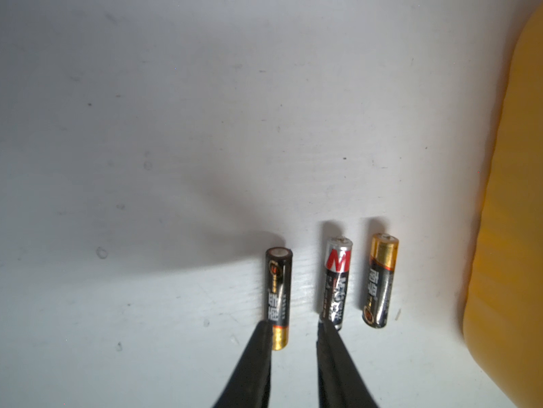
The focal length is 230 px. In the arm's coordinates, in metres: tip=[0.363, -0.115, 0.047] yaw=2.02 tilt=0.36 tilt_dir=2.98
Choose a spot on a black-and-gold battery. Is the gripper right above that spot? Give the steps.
Black-and-gold battery: at (279, 300)
Where the gripper would land: (288, 299)
Offset right in the picture ≈ -0.004 m
Offset up in the picture ≈ 0.000 m
Picture right, in the arm's axes = (cos(yaw), sin(yaw)) = (cos(2.02), sin(2.02)) = (-0.434, 0.901)
Picture up, in the arm's axes = (-sin(yaw), cos(yaw)) = (-0.901, -0.434)
Move = offset right × picture right + offset up × picture up = -0.004 × (-0.434, 0.901) + 0.000 × (-0.901, -0.434) = (0.002, -0.004) m
Goal = tip + move = (0.363, -0.115) + (0.002, -0.004) = (0.365, -0.119) m
Length of the move = √(0.002² + (-0.004)²) = 0.004 m
Lined up (within 0.02 m)? 0.004 < 0.02, so yes
